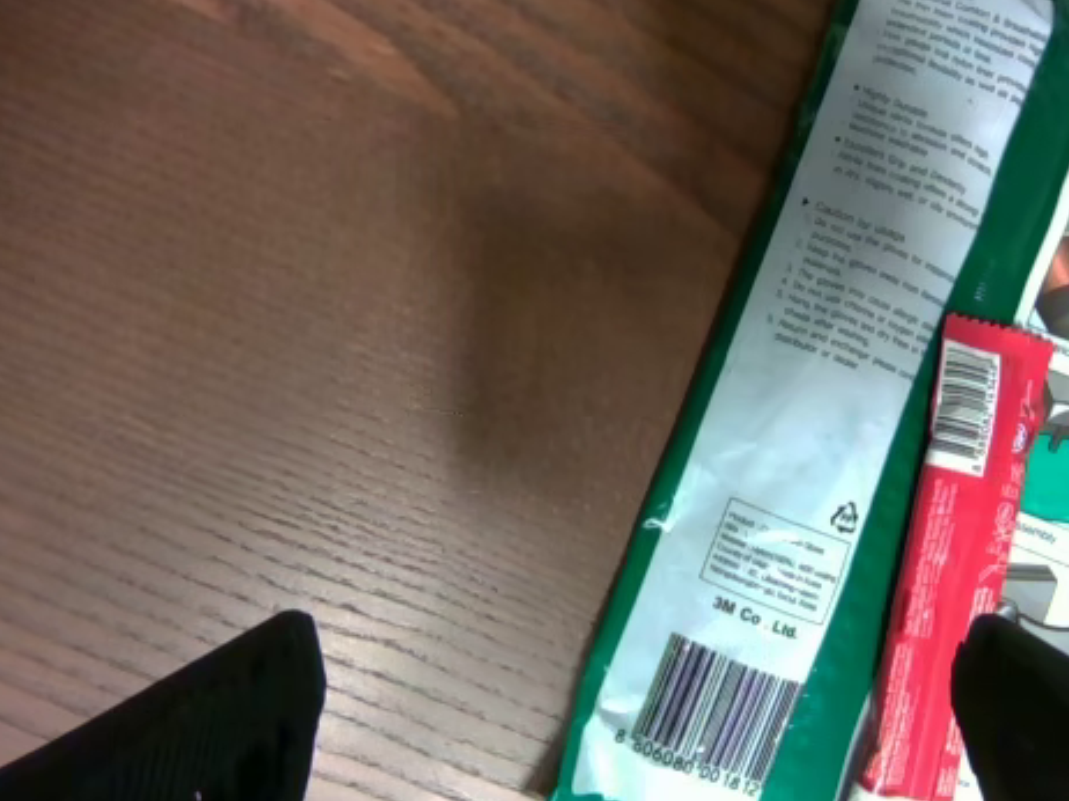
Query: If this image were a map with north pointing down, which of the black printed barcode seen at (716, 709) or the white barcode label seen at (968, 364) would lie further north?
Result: The black printed barcode
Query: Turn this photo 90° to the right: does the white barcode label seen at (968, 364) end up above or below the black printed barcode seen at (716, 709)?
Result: Below
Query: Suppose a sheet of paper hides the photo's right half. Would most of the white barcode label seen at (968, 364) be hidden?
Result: Yes
